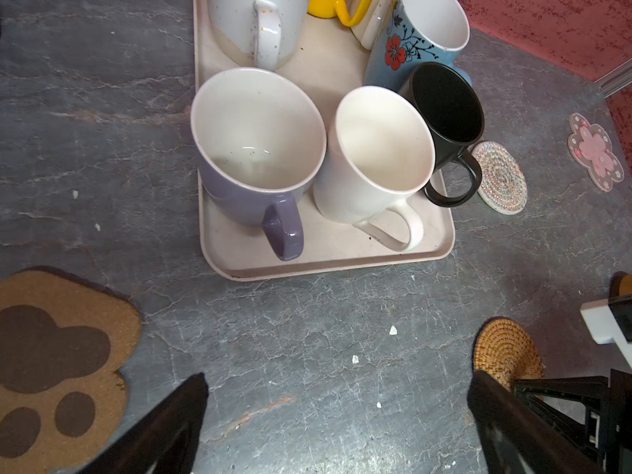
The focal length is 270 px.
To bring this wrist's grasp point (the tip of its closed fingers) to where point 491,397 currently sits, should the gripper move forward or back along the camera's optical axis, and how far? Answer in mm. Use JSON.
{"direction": "back", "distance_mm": 17}

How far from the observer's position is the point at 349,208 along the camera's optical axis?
0.212 m

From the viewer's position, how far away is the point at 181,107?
261 mm

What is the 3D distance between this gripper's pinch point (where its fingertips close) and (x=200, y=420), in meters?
0.047

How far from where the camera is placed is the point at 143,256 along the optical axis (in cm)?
22.2

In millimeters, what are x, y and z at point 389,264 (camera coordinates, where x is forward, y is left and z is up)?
(265, -75, -25)

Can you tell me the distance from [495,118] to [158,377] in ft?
1.728

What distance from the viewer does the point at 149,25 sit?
274mm

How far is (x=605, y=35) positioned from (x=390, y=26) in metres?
0.593

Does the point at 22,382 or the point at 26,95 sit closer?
the point at 22,382

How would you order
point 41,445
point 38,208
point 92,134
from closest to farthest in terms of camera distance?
point 41,445 → point 38,208 → point 92,134

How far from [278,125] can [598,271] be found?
0.524m

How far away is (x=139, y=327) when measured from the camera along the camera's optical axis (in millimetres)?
204

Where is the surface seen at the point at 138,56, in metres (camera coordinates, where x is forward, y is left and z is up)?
(0.262, 0.163, 0.157)

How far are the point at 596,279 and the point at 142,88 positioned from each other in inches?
24.99

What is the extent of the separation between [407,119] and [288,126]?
9.8 cm

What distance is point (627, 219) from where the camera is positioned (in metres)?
0.450

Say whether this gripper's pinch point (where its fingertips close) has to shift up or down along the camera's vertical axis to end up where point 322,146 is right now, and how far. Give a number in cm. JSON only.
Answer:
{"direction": "up", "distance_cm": 11.0}

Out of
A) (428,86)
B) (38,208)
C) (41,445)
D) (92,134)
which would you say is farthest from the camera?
(428,86)

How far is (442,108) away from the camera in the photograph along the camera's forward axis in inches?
10.57

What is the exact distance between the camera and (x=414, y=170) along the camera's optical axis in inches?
8.17

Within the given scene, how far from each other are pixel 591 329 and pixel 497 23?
0.530m

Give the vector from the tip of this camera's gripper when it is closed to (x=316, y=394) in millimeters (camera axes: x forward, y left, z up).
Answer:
(136, 6, -75)

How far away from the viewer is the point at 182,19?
28.5 centimetres

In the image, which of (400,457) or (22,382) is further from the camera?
(400,457)

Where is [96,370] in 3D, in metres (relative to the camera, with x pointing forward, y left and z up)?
(0.192, 0.145, -0.083)
